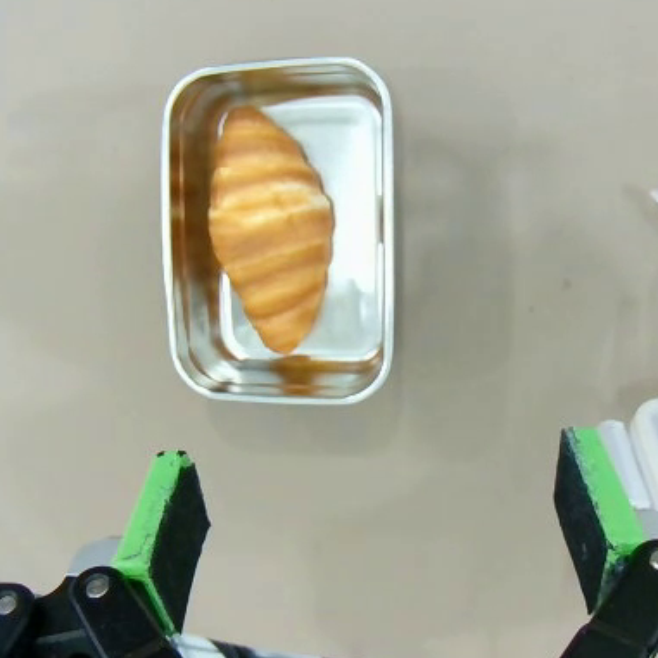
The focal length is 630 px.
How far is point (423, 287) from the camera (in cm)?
37.9
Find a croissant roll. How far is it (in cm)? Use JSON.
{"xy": [268, 202], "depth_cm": 33.6}
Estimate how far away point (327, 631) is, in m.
0.430
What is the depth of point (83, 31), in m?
0.374
